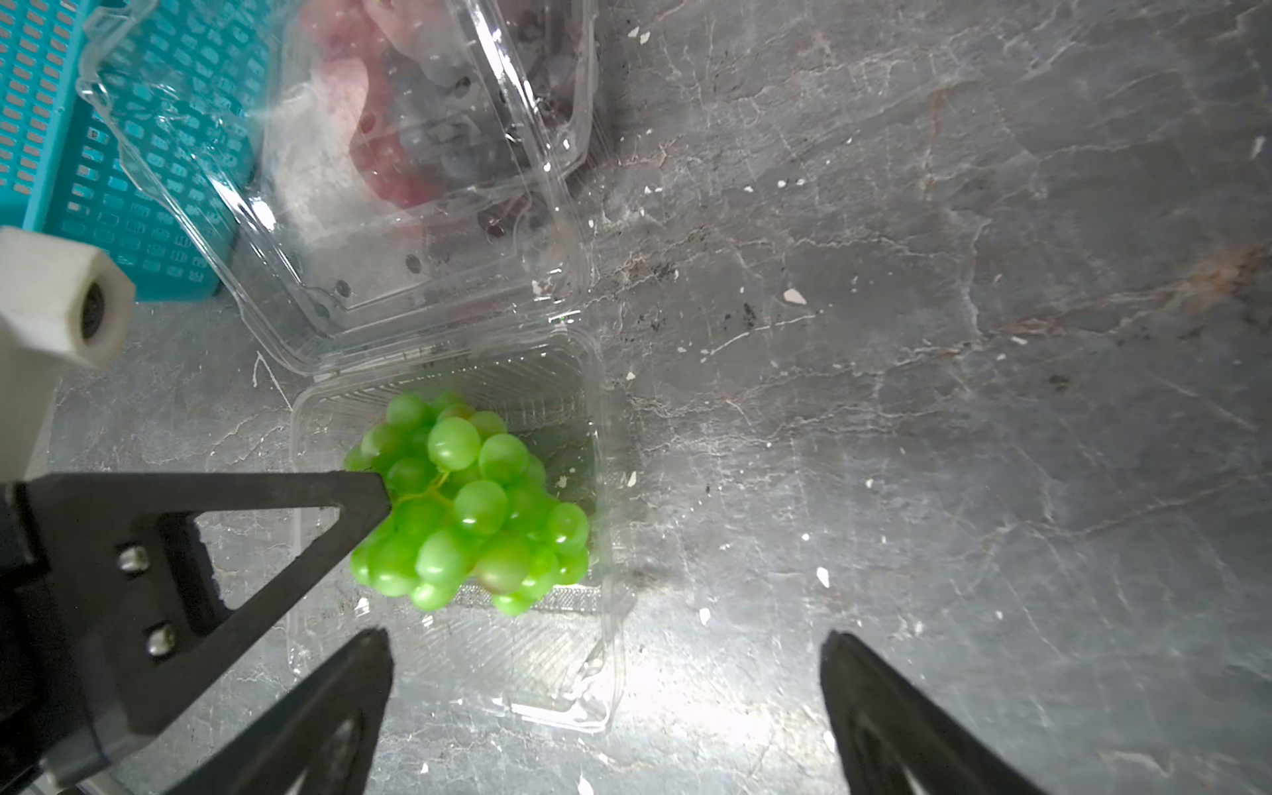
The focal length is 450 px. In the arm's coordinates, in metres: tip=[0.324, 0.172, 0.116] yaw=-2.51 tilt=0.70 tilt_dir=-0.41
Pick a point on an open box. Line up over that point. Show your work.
Open box: pixel (482, 668)
Going straight down, the gripper lands at: (711, 556)
Gap right in the picture ≈ -0.120 m
Gap up in the picture ≈ -0.064 m
Picture right, in the arm's axes = (cos(yaw), sin(yaw)) = (cos(-2.51), sin(-2.51)) = (-0.807, -0.590)
Picture up, in the arm's axes = (-sin(yaw), cos(yaw)) = (0.590, -0.807)
Move = gap right · picture right + gap up · picture up = -0.120 · (-0.807, -0.590) + (-0.064) · (0.590, -0.807) = (0.059, 0.122) m
Target = tip + move = (0.324, 0.172) + (0.059, 0.122) = (0.383, 0.294) m
Length of the move = √(0.059² + 0.122²) = 0.136 m
Already lined up (within 0.02 m)? 0.136 ≥ 0.02, so no
